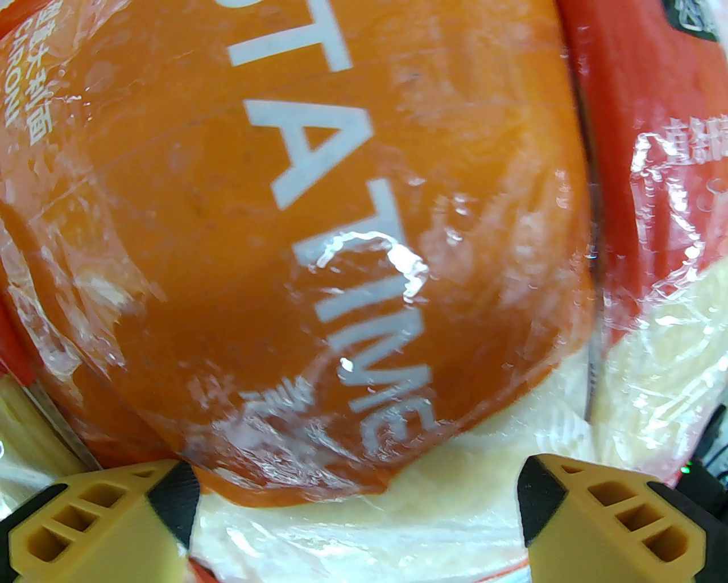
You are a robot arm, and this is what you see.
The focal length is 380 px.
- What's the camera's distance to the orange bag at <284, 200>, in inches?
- 2.4 in
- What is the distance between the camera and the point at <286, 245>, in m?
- 0.065 m
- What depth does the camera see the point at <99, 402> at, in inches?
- 2.8 in
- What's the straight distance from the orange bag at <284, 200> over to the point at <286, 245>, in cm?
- 0.8 cm
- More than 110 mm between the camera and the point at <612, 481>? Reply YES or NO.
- NO
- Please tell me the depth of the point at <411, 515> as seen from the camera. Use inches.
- 4.2 in
